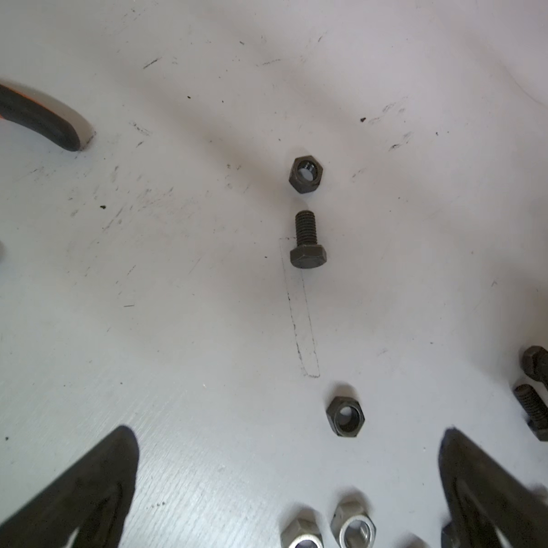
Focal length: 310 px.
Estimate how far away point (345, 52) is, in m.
0.240
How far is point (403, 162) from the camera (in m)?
0.238
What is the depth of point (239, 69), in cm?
21.9
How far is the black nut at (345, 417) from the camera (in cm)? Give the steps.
Actual span ≈ 2.3 cm
Edges: (345, 397), (345, 436)
Apparent span = 436 − 397 = 39 px
Distance from the camera = focal length × actual span / apparent span = 310 × 2.3 / 39 = 18.3 cm
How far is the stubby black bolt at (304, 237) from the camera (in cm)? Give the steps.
Actual span ≈ 3.6 cm
Edges: (299, 212), (310, 268)
Apparent span = √((310 − 299)² + (268 − 212)²) = 57 px
Distance from the camera = focal length × actual span / apparent span = 310 × 3.6 / 57 = 19.6 cm
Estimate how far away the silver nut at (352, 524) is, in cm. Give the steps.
Actual span ≈ 2.6 cm
Edges: (331, 524), (373, 524)
Apparent span = 373 − 331 = 42 px
Distance from the camera = focal length × actual span / apparent span = 310 × 2.6 / 42 = 19.2 cm
